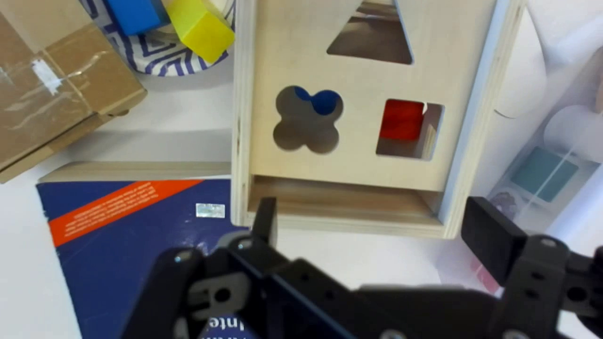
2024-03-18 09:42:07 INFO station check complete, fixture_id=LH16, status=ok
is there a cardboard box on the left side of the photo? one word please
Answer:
yes
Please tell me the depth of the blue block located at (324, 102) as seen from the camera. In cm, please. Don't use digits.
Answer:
Twenty centimetres.
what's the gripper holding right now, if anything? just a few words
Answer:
nothing, it's empty
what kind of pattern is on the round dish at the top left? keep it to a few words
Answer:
dark blue and white lines
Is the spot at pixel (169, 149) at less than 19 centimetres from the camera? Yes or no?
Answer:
No.
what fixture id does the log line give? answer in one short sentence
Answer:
the fixture id in the log is LH16.
